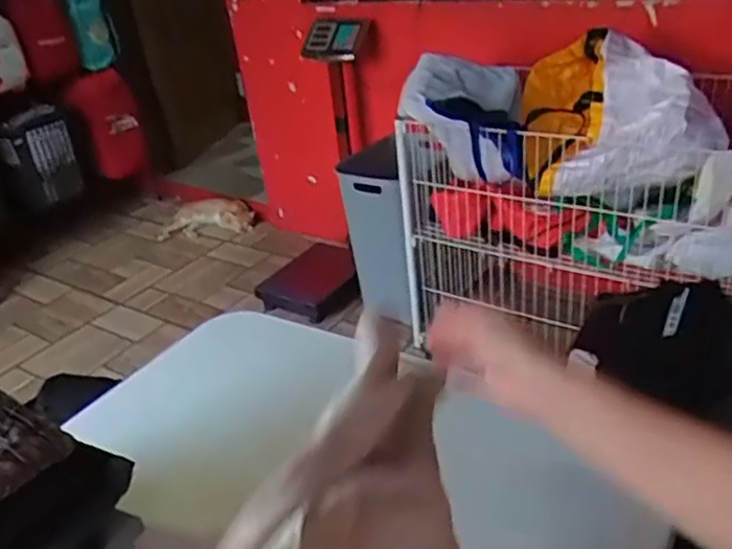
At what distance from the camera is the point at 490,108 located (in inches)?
67.57

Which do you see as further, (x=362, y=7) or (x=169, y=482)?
(x=362, y=7)

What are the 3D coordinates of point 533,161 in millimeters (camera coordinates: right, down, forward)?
(417, -280, 1660)

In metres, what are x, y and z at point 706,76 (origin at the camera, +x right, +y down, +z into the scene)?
(0.962, -0.558, 1.886)

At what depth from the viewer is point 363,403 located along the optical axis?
524mm

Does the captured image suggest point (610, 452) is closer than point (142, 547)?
Yes

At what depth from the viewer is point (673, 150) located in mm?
1606

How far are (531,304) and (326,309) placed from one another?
0.72 m

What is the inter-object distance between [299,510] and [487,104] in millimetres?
1437

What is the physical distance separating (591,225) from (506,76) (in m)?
0.45

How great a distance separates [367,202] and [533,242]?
584mm

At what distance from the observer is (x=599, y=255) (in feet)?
5.53

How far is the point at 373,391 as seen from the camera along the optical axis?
1.743 feet

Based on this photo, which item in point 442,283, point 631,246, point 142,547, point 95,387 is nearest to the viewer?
point 142,547

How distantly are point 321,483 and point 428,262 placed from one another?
154.1 centimetres

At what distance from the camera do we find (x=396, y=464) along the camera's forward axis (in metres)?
0.54

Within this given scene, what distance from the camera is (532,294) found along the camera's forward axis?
2.18m

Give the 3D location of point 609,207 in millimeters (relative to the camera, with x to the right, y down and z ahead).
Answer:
(620, -171, 1703)

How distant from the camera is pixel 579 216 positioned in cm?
164.9

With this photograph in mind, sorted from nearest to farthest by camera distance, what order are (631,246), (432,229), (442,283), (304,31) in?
(631,246)
(432,229)
(442,283)
(304,31)

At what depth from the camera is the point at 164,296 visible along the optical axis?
2636 millimetres

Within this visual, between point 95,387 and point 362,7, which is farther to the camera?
point 362,7

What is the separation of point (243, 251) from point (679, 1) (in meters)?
1.90
